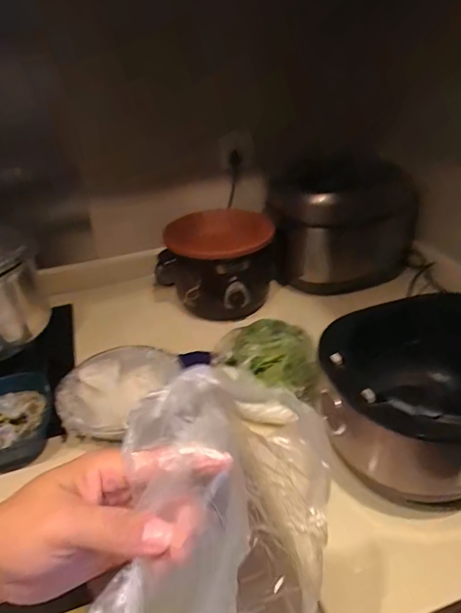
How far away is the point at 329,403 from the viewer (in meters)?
0.582

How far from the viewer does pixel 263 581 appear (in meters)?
0.304

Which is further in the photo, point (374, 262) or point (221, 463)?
point (374, 262)

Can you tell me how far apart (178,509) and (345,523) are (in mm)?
450

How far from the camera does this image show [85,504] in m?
0.208

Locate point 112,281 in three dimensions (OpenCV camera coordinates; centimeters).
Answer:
(-31.0, -6.5, 114.1)

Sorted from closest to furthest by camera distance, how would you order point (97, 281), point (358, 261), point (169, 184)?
point (358, 261) < point (97, 281) < point (169, 184)

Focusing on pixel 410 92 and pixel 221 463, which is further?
pixel 410 92

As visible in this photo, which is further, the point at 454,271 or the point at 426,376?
the point at 454,271

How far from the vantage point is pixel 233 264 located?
855mm

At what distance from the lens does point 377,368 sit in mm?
669

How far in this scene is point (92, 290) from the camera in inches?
43.50

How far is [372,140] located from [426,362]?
0.438 metres

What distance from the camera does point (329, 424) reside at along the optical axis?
0.595 meters

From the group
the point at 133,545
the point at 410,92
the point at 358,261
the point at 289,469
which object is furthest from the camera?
the point at 358,261

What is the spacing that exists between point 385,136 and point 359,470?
620 millimetres

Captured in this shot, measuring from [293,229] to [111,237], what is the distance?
34.86 inches

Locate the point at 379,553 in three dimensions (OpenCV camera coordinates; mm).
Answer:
(192, 318, 555)

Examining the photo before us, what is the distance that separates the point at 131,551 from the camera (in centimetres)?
19.9

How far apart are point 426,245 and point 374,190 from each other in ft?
0.703

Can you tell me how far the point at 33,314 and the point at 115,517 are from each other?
684mm

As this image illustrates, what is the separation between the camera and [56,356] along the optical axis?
3.342 feet

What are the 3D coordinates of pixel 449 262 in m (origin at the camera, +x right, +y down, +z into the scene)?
(0.514, -0.104, 1.027)
